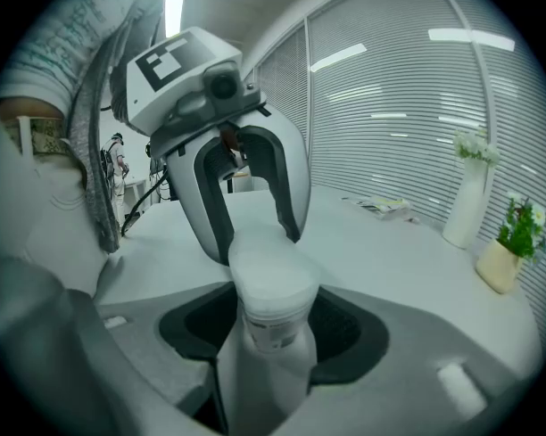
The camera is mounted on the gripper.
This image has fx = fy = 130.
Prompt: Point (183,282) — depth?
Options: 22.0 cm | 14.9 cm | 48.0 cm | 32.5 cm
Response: 14.9 cm

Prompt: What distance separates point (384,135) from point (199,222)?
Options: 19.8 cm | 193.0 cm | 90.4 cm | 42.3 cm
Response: 90.4 cm

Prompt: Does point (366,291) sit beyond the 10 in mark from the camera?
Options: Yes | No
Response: No

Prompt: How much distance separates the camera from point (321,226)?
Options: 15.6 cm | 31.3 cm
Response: 31.3 cm

